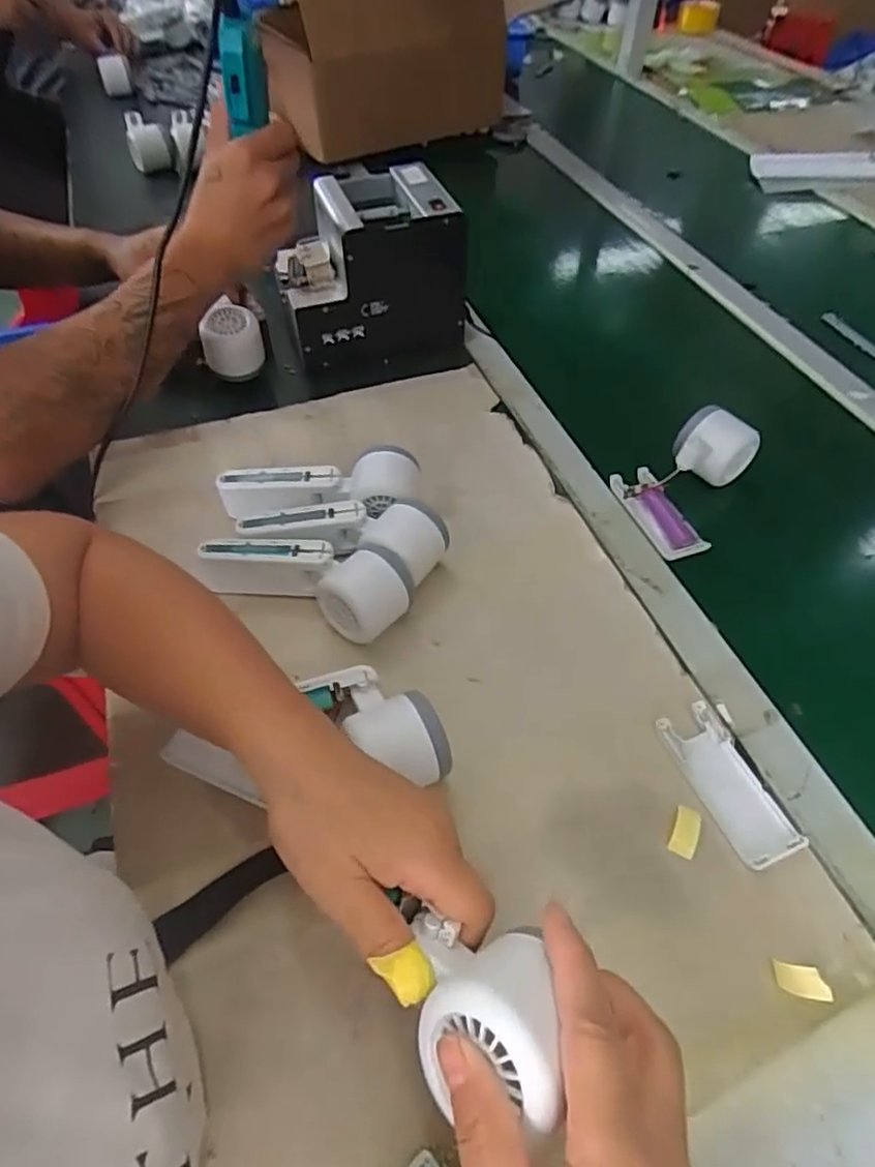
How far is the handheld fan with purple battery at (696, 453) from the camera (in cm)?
57.4
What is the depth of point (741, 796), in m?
0.417
